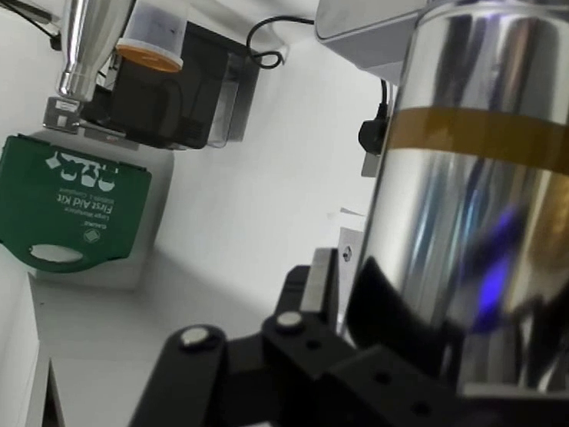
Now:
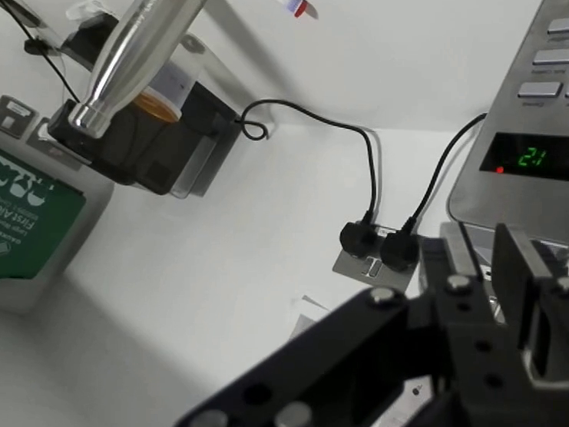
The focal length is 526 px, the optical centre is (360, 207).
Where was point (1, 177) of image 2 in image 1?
[70, 172]
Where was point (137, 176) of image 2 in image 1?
[168, 135]
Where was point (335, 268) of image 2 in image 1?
[363, 172]
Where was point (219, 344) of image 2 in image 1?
[280, 274]
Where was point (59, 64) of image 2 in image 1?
hidden
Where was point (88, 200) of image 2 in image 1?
[153, 174]
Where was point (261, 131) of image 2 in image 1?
[276, 58]
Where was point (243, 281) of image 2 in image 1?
[289, 210]
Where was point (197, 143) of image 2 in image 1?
[219, 88]
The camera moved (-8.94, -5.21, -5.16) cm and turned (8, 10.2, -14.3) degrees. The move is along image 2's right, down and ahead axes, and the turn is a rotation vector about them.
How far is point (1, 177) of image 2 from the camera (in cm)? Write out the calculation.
In image 1: (70, 172)
Lens distortion: small
Without the rotation = (70, 172) rotated by (-8, -10.2, 14.3) degrees = (-51, 154)
Shift in x = -51 - 1 = -52 px
Pixels from centre = -51 - 360 = -411 px
Depth = (focal length × move right - pixels from centre × move ahead) / shift = (526 × (-8.94) - (-411) × (-5.16)) / (-52) = (-4702.44 - 2120.76) / (-52) = -6823.2 / (-52) = 131.2 cm
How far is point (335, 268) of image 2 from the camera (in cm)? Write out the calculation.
In image 1: (363, 172)
Lens distortion: small
Without the rotation = (363, 172) rotated by (-8, -10.2, 14.3) degrees = (269, 235)
Shift in x = 269 - 335 = -66 px
Pixels from centre = 269 - 360 = -91 px
Depth = (focal length × move right - pixels from centre × move ahead) / shift = (526 × (-8.94) - (-91) × (-5.16)) / (-66) = (-4702.44 - 469.56) / (-66) = -5172 / (-66) = 78.4 cm
